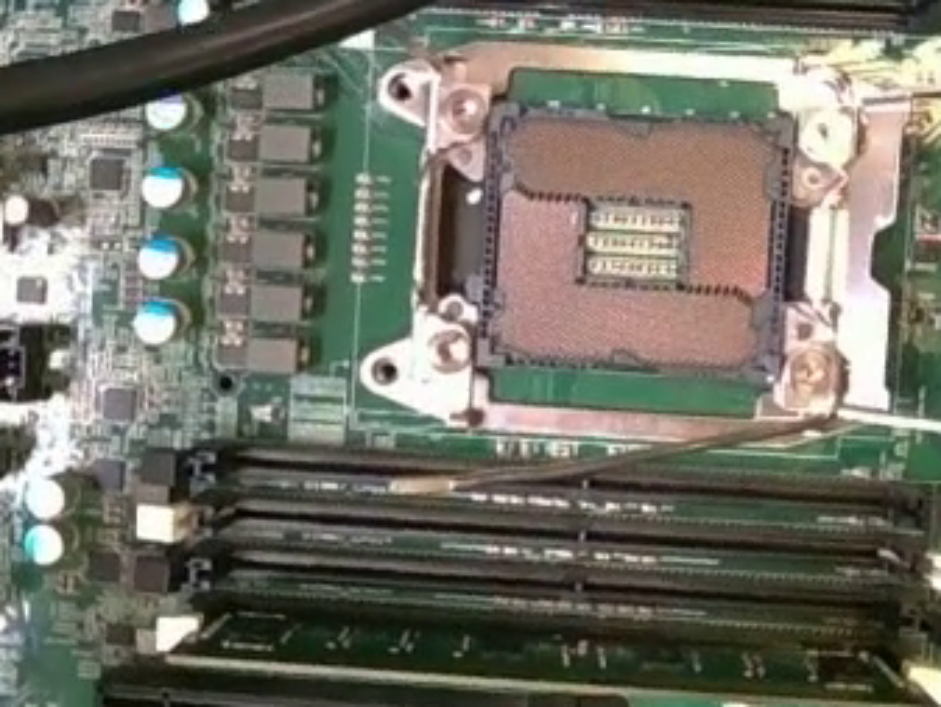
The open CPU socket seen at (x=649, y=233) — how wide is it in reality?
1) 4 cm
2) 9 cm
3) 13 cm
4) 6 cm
2)
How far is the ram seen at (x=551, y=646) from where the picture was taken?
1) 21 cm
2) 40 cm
1)
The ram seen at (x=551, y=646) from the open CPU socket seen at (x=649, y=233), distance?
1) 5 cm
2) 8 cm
2)
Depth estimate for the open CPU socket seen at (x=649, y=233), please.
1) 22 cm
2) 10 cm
1)
